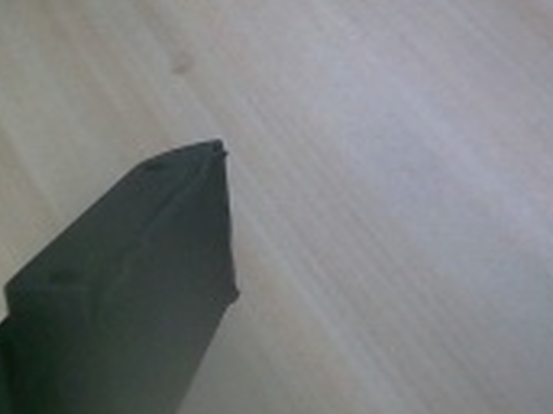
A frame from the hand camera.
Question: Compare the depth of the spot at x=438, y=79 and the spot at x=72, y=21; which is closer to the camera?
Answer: the spot at x=438, y=79

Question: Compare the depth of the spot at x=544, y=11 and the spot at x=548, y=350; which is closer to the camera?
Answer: the spot at x=548, y=350

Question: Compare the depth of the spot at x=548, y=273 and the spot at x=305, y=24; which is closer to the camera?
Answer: the spot at x=548, y=273

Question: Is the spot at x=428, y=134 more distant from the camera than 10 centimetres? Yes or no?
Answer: yes

